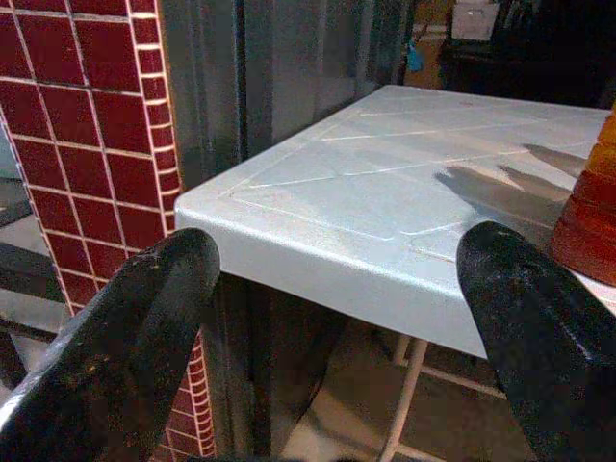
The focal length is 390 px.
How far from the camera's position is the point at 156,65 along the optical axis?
0.942 feet

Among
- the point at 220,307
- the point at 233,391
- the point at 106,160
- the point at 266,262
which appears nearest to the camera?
the point at 266,262

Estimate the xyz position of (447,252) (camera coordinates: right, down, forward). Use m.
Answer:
(0.088, 0.016, 0.253)

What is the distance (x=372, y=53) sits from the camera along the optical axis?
2.437 feet

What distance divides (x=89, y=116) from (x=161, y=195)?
8.1 cm

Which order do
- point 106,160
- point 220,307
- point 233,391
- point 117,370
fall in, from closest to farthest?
point 117,370 → point 106,160 → point 220,307 → point 233,391

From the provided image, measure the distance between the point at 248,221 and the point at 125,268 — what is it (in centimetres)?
19.7

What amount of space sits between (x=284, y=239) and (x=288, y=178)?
0.098 m

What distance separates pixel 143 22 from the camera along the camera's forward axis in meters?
0.270

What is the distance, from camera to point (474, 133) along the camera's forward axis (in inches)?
20.97

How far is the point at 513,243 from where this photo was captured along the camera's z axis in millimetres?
87

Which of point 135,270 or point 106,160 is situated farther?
point 106,160

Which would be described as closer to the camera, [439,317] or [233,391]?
[439,317]

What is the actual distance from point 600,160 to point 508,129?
36.8 cm

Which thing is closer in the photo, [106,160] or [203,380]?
[106,160]

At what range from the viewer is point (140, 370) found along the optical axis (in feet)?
0.208

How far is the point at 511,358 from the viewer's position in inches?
2.97

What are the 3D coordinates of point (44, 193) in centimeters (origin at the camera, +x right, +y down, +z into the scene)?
(-24.9, -3.2, 36.8)

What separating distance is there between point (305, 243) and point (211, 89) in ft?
0.602

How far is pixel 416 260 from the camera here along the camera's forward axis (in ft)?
0.797

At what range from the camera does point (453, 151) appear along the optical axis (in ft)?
1.475

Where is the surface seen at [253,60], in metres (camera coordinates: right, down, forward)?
(-0.057, -0.168, 0.393)

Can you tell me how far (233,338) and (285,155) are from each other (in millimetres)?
254
